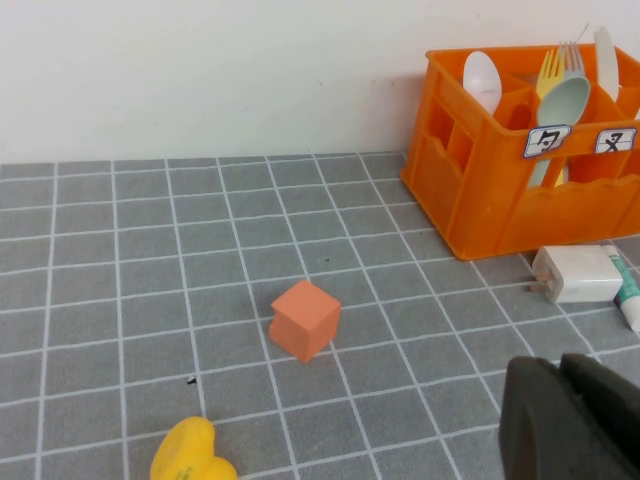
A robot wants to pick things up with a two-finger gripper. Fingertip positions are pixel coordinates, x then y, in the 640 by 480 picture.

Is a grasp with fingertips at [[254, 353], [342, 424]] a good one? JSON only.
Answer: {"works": false, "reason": "misses"}

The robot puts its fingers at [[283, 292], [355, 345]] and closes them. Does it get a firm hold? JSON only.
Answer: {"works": true}

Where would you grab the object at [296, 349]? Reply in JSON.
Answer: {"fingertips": [[261, 303], [343, 362]]}

